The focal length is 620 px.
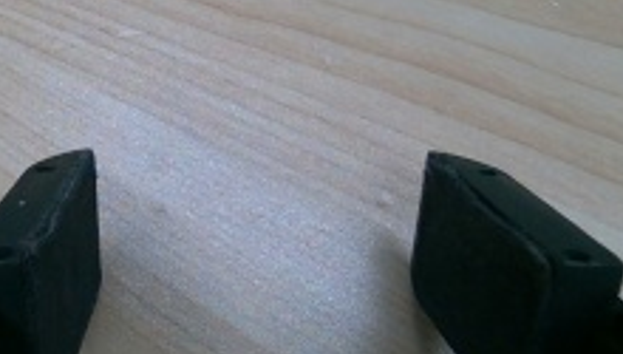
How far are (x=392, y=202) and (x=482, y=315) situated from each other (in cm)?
4.0

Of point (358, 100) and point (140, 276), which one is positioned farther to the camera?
point (358, 100)

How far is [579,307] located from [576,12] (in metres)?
0.099

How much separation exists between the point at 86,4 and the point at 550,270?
108 millimetres

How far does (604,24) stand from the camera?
149 mm

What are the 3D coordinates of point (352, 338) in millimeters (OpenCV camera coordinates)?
(6, 27, 104)

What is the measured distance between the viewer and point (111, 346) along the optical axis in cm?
9.7

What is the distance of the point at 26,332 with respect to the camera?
62 mm

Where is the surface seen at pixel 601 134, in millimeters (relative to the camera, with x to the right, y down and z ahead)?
(57, -8, 134)

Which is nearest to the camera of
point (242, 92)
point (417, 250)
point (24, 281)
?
point (24, 281)

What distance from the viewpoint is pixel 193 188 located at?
0.114 meters

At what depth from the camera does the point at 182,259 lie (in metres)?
0.106

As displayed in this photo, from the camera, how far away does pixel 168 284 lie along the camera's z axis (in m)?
0.104

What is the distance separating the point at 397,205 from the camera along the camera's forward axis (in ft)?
0.388

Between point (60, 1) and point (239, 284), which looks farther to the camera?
point (60, 1)

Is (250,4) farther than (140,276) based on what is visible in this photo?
Yes

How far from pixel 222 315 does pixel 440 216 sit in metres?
0.039

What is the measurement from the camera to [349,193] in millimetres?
118

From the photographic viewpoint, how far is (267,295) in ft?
0.346

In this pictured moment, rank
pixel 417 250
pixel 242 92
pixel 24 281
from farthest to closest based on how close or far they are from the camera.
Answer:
pixel 242 92 > pixel 417 250 > pixel 24 281

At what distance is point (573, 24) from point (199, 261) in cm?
10.0

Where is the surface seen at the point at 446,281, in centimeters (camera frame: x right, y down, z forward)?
(1.8, 1.4, 8.9)

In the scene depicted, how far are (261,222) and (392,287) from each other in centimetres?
2.5
